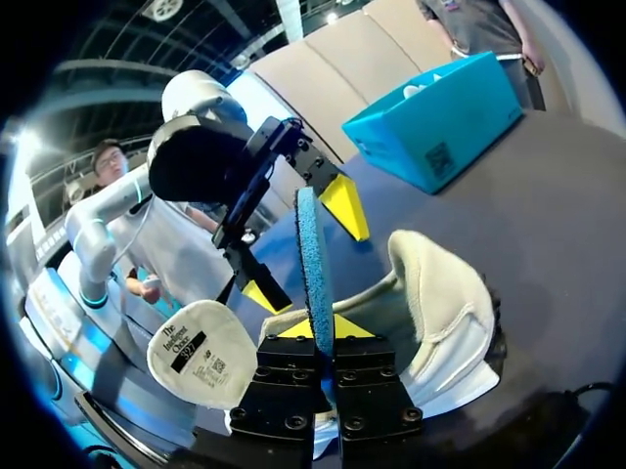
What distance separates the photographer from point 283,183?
2013 millimetres

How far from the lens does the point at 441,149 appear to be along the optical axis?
0.788 feet

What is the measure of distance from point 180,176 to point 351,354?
0.153m

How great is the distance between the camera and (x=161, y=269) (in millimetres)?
659

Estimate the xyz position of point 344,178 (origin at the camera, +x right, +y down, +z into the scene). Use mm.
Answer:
(11, -37, 118)

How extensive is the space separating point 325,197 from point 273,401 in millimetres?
106

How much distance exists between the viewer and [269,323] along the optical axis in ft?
0.388

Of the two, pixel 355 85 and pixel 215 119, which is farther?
pixel 355 85

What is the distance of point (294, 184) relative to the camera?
2.006 meters

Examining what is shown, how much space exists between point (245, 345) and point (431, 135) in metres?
0.315

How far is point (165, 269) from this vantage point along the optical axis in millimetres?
668

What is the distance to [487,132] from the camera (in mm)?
225

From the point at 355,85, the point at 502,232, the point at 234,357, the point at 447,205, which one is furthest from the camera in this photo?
the point at 355,85

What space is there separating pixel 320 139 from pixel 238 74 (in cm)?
102.4

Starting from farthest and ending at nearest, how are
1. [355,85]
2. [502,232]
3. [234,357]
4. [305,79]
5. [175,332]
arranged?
[355,85]
[305,79]
[502,232]
[234,357]
[175,332]

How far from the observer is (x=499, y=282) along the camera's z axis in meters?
0.130

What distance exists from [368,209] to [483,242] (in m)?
0.244

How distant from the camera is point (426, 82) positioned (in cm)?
39.3

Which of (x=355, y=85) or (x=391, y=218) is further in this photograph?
(x=355, y=85)

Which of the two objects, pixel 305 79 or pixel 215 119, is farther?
pixel 305 79

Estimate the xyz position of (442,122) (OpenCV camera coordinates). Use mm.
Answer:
(162, -165, 220)

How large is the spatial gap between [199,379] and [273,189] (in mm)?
2127

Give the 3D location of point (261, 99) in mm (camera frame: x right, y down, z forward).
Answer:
(-568, -1233, 1426)
